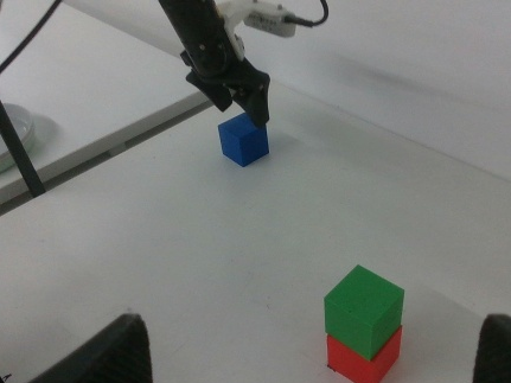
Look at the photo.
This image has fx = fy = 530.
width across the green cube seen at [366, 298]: 69 mm
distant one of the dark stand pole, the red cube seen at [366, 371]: the dark stand pole
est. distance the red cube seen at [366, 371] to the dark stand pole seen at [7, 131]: 514 mm
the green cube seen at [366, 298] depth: 458 mm
